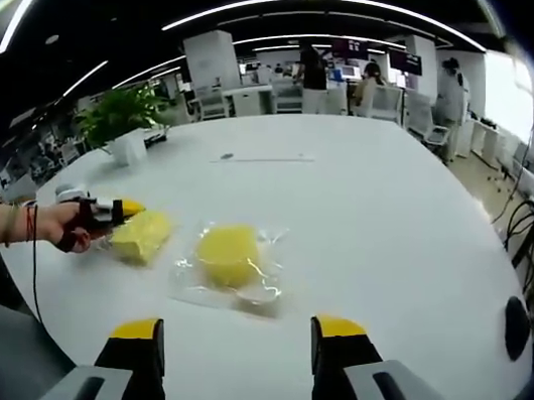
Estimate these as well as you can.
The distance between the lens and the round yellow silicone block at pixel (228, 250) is 0.26 m.
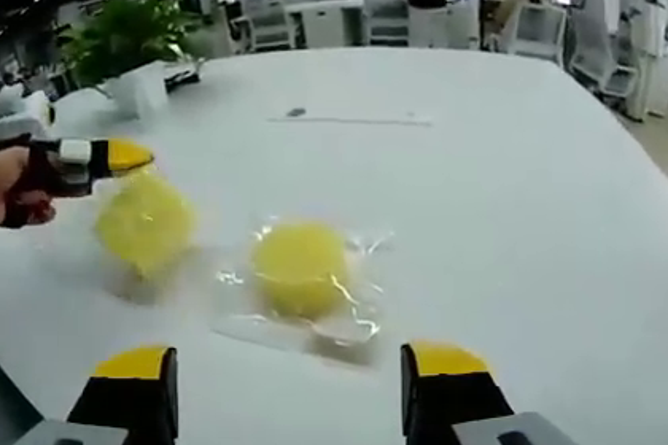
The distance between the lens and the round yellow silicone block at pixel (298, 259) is 0.27 m.
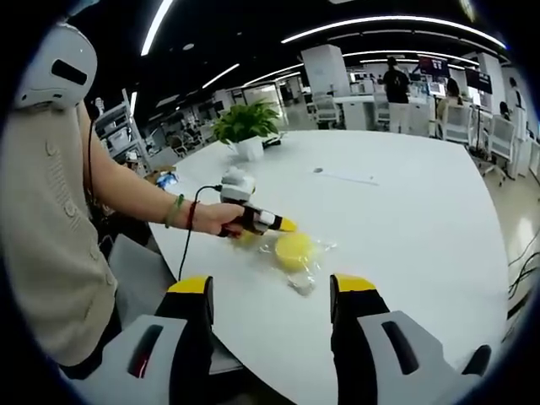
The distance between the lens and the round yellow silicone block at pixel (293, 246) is 0.34 m.
